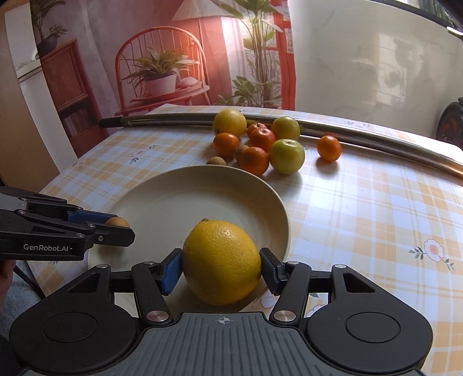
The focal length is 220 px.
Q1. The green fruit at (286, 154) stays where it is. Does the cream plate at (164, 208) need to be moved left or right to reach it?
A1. right

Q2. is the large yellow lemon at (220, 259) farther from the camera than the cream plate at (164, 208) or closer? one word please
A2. closer

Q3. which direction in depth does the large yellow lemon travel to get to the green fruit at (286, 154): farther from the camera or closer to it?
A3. farther

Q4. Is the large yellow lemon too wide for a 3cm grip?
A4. yep

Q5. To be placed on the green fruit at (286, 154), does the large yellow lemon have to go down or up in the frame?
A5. up

